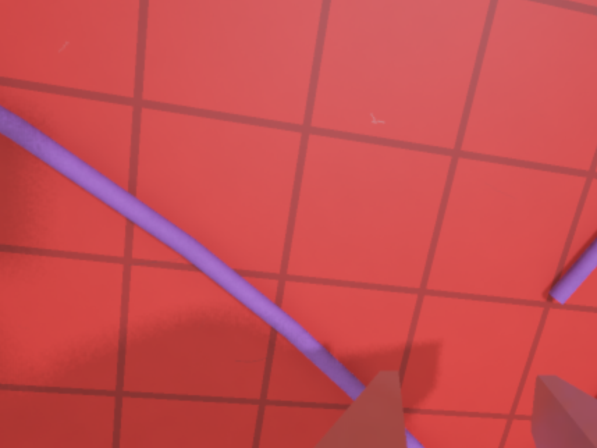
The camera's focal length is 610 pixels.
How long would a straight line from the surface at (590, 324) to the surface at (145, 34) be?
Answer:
Approx. 16.9 cm.
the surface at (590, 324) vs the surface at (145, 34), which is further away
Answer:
The surface at (590, 324).
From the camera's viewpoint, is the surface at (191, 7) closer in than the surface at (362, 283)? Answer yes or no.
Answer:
Yes.
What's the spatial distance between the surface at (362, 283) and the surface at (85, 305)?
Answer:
Approx. 8.3 cm.
